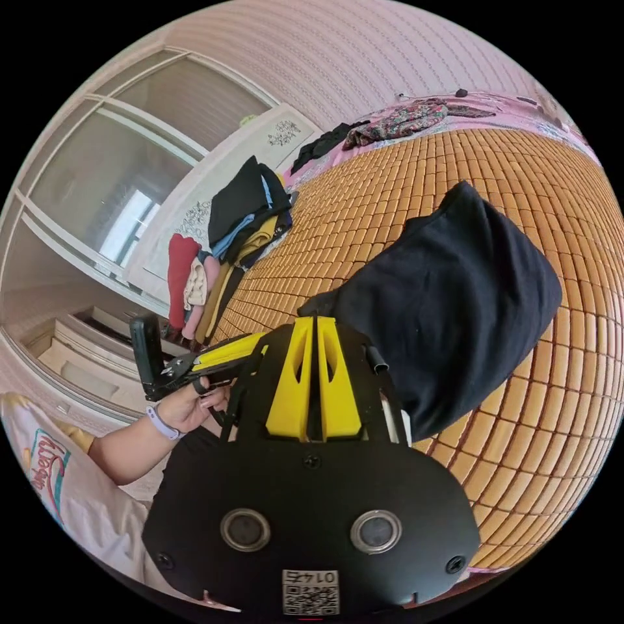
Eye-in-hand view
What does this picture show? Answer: A hand-held gripper with yellow jaws is held in front of a black garment lying on a tan tiled mat, with more clothes piled nearby.
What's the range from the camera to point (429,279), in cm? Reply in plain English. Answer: The depth is 13.8 centimetres.
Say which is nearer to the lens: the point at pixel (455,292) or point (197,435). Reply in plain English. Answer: The point at pixel (455,292) sits closer.
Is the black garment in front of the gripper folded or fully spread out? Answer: Folded
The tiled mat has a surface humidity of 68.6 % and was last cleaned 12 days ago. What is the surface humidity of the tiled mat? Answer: The surface humidity of the tiled mat is 68.6 %.
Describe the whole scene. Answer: A wide round view shows a black and yellow gripper over a surface covered with a tan mat made of small tiles, where a black garment lies. A pile of clothes in several colours sits to the left, and more dark and patterned fabric lies at the far end. A person in a white top is partly visible at the lower left, with light-framed glass panels above and a pale patterned wall behind.
